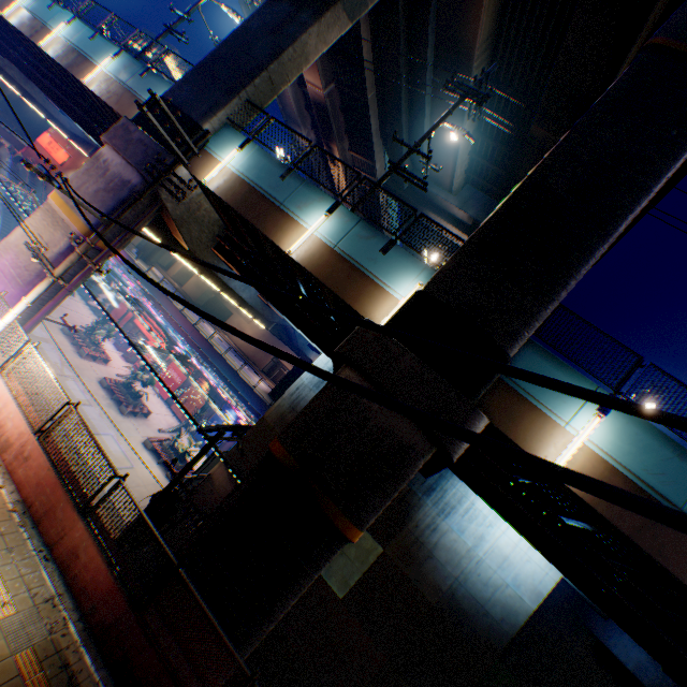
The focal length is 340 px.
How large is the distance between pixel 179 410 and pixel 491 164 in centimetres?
3380

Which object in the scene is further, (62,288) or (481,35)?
(481,35)

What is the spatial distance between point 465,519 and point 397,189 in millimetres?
25828

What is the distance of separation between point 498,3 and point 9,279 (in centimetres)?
2450

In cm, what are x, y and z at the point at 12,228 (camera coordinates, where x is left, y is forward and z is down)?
(3428, 3556, -1195)

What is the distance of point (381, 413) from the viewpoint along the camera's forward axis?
8.95 m

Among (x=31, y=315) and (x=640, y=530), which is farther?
(x=31, y=315)

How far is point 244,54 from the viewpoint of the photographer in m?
14.1

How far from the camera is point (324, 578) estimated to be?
54.5 feet

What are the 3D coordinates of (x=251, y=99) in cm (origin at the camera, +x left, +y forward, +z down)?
(379, 1417, -1008)

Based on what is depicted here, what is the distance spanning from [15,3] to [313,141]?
23303 mm

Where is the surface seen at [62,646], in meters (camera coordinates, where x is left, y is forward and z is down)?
(5.43, 6.64, 5.86)

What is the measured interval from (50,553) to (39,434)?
296cm

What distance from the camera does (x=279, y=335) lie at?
3036 cm

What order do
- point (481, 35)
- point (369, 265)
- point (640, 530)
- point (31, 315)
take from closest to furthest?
point (640, 530) < point (369, 265) < point (31, 315) < point (481, 35)

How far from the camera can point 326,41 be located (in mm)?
14922

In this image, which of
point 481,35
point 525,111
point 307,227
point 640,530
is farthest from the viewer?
point 525,111

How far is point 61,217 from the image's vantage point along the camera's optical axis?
43.7 ft

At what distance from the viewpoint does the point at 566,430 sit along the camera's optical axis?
873 centimetres

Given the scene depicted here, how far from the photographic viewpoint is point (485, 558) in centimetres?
1567

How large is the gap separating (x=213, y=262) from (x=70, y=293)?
601 centimetres

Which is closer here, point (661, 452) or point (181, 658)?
point (181, 658)

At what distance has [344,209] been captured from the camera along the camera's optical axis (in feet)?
38.8
